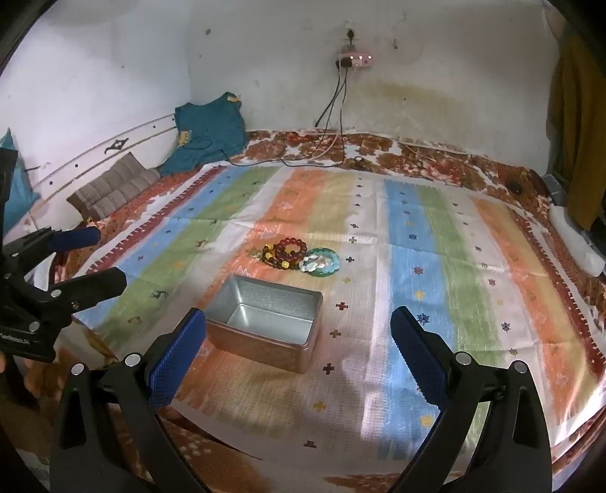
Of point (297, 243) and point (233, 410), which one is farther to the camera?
point (297, 243)

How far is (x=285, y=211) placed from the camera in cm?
60.0

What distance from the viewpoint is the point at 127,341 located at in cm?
27.5

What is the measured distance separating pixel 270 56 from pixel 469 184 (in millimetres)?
1122

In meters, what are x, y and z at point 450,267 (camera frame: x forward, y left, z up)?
(0.422, -0.314, -0.042)

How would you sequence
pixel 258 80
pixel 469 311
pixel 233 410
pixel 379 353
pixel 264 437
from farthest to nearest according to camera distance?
pixel 258 80 → pixel 469 311 → pixel 379 353 → pixel 233 410 → pixel 264 437

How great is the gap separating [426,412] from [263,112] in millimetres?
1357

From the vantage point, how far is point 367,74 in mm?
835

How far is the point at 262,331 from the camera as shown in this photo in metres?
0.329

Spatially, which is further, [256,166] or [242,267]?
[256,166]

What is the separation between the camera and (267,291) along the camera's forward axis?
13.23 inches

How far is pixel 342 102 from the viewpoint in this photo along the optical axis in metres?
0.965

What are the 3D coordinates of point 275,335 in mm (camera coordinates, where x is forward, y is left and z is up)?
(325, 39, -128)

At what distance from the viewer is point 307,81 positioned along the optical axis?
94.0 cm

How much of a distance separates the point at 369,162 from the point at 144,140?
108.8cm

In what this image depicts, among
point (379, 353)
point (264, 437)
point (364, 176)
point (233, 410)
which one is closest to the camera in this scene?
point (264, 437)

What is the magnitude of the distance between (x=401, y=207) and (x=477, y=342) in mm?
426

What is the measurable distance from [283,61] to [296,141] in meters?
0.457

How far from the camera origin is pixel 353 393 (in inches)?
9.47

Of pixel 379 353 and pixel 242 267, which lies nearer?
pixel 379 353

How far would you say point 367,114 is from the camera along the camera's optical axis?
3.165 ft

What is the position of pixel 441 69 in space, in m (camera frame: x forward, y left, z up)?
(0.688, -0.640, 0.819)

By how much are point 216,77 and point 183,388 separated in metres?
1.456
